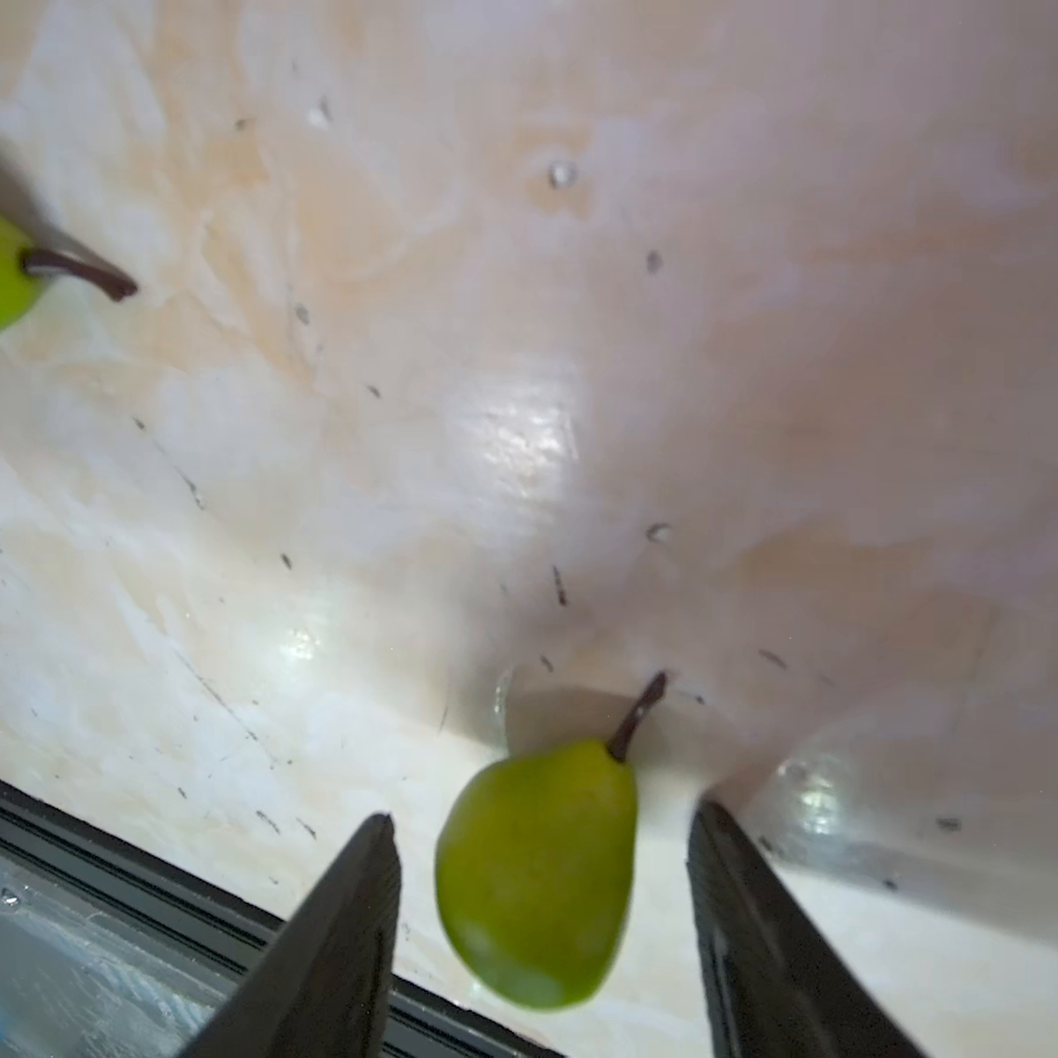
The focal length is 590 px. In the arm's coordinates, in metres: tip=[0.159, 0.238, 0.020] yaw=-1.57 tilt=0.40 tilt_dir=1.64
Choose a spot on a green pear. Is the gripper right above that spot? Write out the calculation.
Green pear: at (540, 831)
Spot straight below the gripper: (537, 842)
Offset right in the picture ≈ 0.004 m
Offset up in the picture ≈ 0.012 m
Picture right, in the arm's axes = (cos(yaw), sin(yaw)) = (cos(-1.57), sin(-1.57)) = (0.001, -1.000)
Picture up, in the arm's axes = (-sin(yaw), cos(yaw)) = (1.000, 0.001)
Move = offset right * picture right + offset up * picture up = 0.004 * (0.001, -1.000) + 0.012 * (1.000, 0.001) = (0.012, -0.004) m
Goal = tip + move = (0.159, 0.238) + (0.012, -0.004) = (0.171, 0.234) m
Distance to move = sqrt(0.012^2 + (-0.004)^2) = 0.013 m
Lined up (within 0.02 m)? 0.013 < 0.02, so yes
